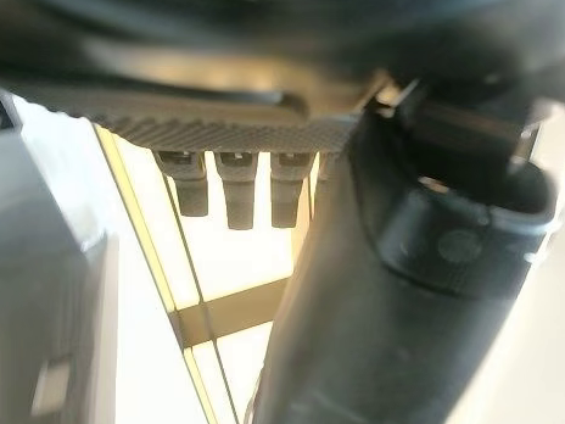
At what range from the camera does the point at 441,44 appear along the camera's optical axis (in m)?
0.048

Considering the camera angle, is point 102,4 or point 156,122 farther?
point 156,122

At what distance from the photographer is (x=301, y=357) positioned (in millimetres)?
67

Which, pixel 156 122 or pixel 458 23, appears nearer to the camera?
pixel 458 23

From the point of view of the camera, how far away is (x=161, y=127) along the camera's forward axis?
0.077 m

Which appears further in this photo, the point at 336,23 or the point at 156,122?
the point at 156,122

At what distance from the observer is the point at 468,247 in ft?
0.165

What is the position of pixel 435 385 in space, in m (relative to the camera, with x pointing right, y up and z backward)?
(0.027, -0.030, -0.061)

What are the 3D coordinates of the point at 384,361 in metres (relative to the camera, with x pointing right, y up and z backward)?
(0.018, -0.026, -0.061)

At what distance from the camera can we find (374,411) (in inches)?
2.56

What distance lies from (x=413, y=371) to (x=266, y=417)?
0.036m

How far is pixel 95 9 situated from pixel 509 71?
0.052m

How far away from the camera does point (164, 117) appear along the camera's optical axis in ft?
0.209

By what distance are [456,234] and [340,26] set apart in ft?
0.100

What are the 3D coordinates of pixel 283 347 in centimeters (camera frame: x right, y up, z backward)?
(0.0, -2.7, -7.0)

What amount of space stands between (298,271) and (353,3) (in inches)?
1.65

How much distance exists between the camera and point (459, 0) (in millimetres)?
45

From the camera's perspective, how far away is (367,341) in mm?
60

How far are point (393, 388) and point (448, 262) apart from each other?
27mm

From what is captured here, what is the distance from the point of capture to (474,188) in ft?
0.169
